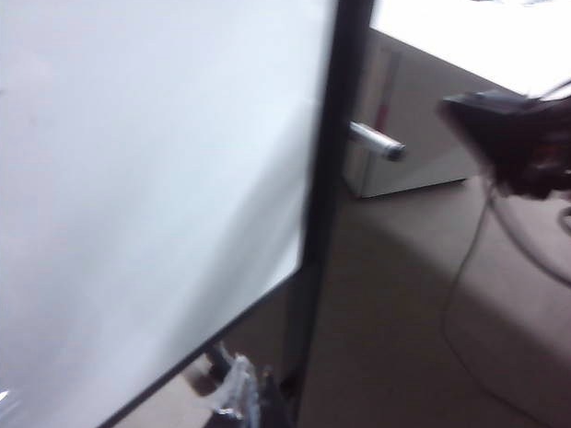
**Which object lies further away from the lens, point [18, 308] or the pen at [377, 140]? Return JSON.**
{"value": "pen at [377, 140]"}

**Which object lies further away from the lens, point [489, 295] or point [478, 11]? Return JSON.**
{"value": "point [489, 295]"}

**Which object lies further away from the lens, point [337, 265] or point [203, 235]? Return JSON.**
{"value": "point [337, 265]"}

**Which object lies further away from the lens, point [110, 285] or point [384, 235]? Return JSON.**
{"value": "point [384, 235]"}

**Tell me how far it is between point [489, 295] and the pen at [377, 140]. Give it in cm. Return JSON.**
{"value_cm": 112.5}

